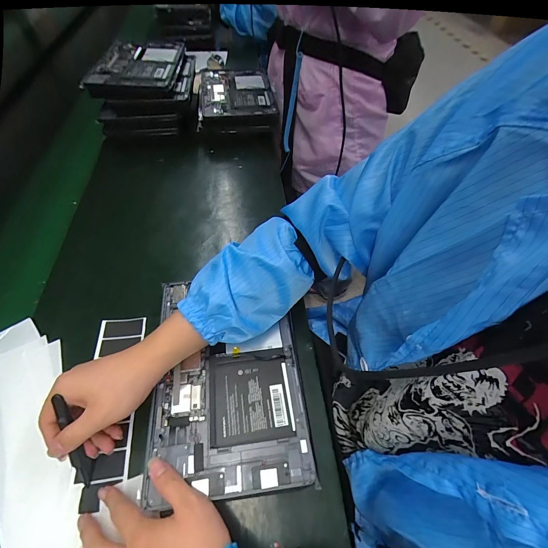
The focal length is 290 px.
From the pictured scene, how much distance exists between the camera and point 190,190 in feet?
1.928

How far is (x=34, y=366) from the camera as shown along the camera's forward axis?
371 millimetres

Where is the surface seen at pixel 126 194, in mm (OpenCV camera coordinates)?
(-299, -161, 585)

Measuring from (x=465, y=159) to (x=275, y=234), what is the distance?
0.184 m

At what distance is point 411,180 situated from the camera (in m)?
0.235

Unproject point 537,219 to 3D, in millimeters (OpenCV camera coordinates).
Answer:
(145, -30, 158)

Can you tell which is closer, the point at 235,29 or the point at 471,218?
the point at 471,218

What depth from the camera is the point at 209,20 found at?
3.858 feet

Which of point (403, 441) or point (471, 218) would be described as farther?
point (403, 441)

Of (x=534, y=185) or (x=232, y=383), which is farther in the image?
(x=232, y=383)

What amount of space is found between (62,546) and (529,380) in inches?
16.57

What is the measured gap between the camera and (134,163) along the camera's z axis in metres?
0.640

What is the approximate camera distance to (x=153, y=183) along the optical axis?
24.13 inches

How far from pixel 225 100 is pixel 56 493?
77.6 cm

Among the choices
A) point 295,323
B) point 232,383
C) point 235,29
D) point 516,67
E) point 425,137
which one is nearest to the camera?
point 516,67

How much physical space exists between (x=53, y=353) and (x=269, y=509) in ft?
1.078

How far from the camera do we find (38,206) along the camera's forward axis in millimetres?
676

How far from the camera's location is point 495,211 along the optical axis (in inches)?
7.24

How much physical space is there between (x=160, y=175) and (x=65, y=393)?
48.5 centimetres

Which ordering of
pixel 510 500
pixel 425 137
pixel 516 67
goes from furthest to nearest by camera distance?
1. pixel 425 137
2. pixel 516 67
3. pixel 510 500

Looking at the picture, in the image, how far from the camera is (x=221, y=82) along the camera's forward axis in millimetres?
766

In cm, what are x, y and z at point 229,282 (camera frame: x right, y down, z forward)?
(-4.9, 1.0, 31.9)

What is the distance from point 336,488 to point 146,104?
2.499 ft
